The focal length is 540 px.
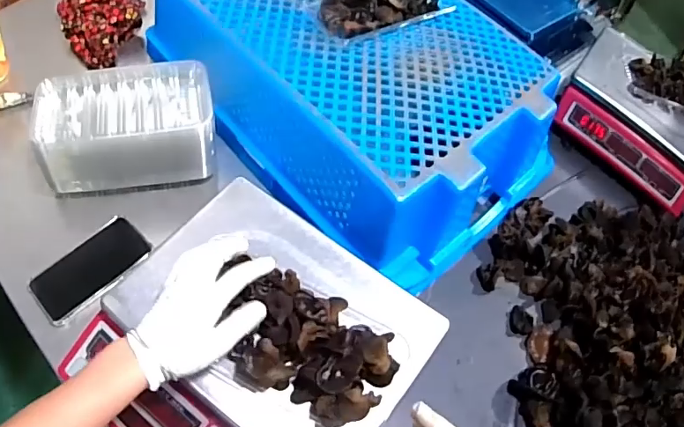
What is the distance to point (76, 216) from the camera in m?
0.67

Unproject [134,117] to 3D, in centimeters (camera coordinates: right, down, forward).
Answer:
(-26.3, -12.0, 64.6)

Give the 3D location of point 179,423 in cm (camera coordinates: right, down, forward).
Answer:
(-15.3, 21.5, 49.9)

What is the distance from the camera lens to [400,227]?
1.981 feet

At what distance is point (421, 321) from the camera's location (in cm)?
54.9

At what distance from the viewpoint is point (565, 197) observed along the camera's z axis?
81.5 cm

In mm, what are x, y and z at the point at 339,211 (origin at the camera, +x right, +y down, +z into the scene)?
(-3, -2, 656)

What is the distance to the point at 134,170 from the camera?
2.159ft

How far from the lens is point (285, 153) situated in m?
0.69

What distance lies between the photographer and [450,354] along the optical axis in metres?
0.66

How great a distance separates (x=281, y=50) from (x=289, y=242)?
0.25 m

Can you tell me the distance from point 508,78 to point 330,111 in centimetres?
26.0

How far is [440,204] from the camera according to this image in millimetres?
598

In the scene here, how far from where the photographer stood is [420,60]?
2.235ft
